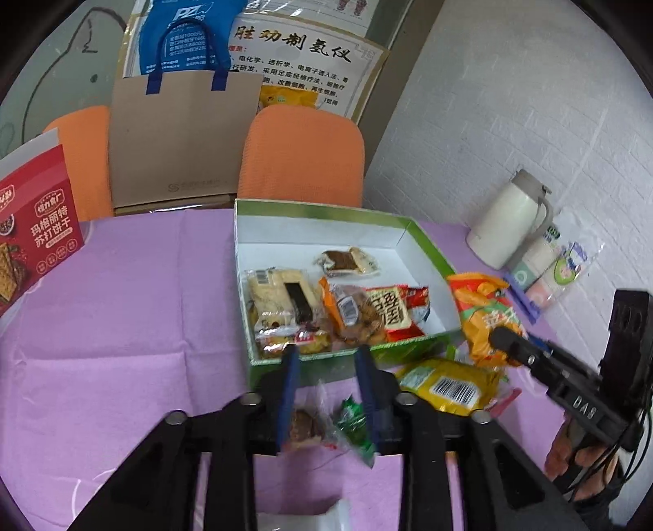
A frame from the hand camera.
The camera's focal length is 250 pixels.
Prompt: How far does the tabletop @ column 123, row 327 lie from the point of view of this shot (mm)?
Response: 191

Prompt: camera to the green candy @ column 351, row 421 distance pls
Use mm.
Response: 183

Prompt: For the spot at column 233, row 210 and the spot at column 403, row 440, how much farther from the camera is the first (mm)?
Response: 311

